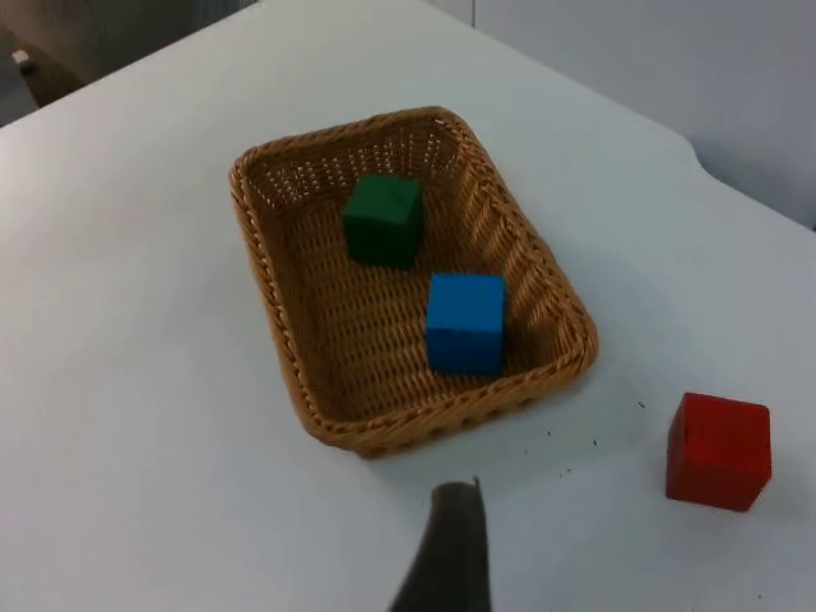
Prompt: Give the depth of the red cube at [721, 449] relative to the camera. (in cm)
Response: around 45.3 cm

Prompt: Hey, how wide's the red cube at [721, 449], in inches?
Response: around 2.4 in

